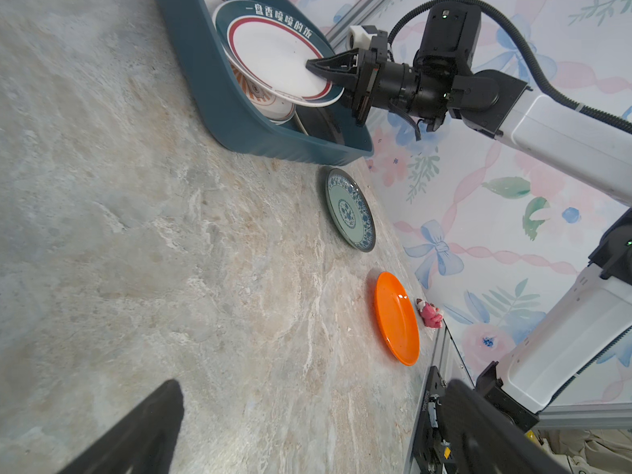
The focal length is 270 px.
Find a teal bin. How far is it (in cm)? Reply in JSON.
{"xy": [234, 122], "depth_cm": 26.5}
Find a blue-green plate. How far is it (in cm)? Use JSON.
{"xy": [348, 206], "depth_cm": 50.2}
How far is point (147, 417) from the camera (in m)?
0.075
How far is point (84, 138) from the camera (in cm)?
19.6
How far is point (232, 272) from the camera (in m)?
0.254
